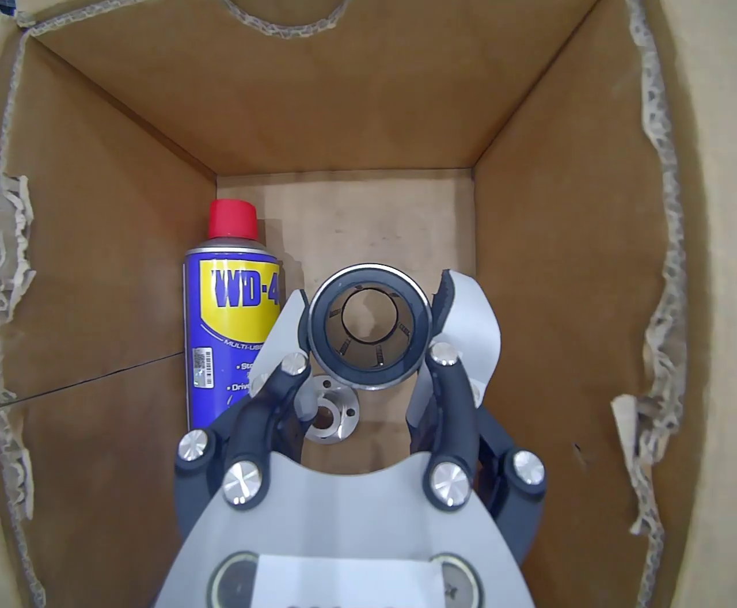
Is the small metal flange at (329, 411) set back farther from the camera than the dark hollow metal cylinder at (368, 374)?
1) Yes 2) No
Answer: 1) Yes
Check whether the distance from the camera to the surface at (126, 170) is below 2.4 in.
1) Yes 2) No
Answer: 2) No
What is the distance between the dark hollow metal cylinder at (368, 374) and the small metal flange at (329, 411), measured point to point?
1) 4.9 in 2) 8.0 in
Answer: 1) 4.9 in
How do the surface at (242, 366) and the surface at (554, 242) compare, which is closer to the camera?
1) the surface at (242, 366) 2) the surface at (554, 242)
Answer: 2) the surface at (554, 242)
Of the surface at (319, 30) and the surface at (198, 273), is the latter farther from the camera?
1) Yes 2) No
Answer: 1) Yes
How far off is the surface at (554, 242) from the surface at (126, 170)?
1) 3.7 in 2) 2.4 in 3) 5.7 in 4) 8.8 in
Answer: 4) 8.8 in
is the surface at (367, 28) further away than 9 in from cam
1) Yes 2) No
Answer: 2) No
